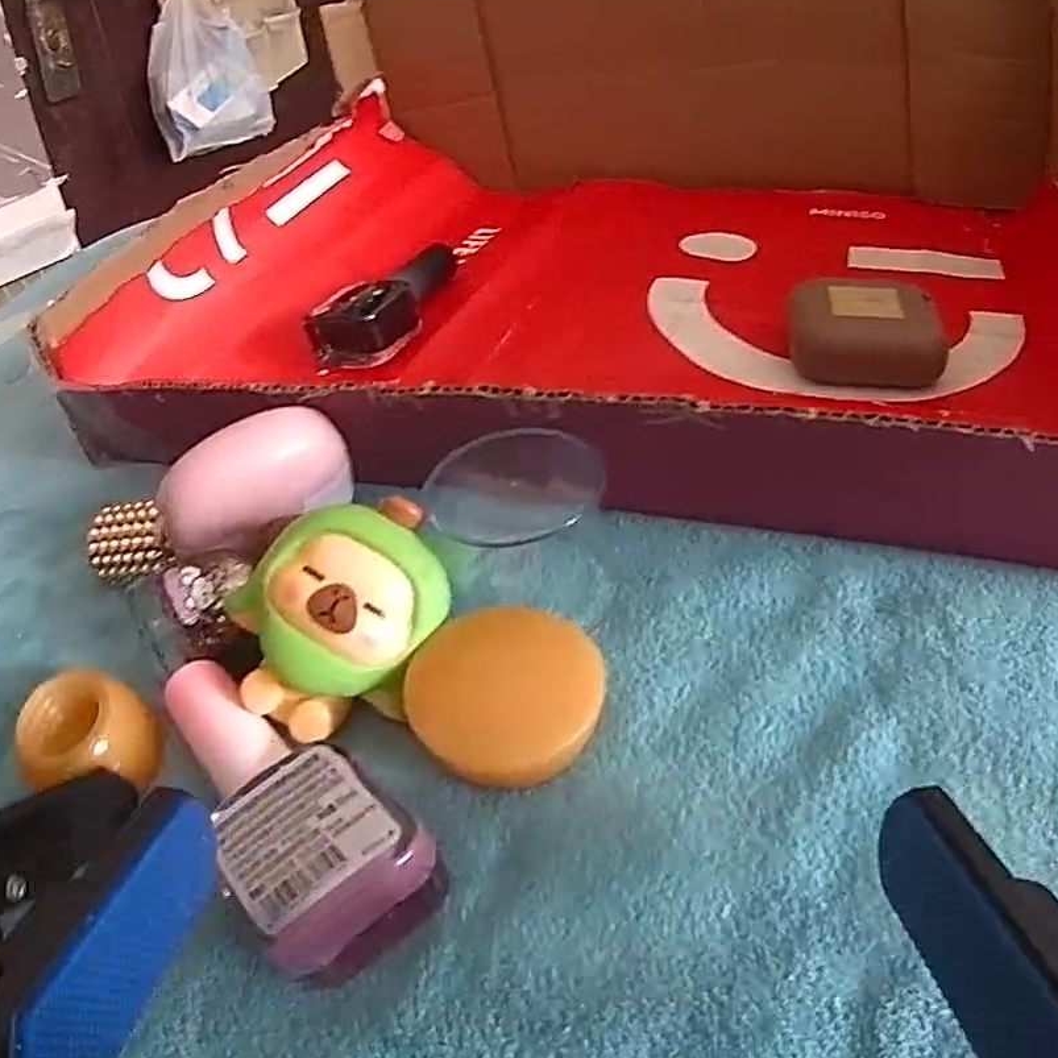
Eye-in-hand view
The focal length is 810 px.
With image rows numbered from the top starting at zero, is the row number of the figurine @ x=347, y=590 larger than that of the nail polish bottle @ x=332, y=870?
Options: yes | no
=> no
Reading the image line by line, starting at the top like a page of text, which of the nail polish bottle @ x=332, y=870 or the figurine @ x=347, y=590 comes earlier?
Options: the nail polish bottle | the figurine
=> the figurine
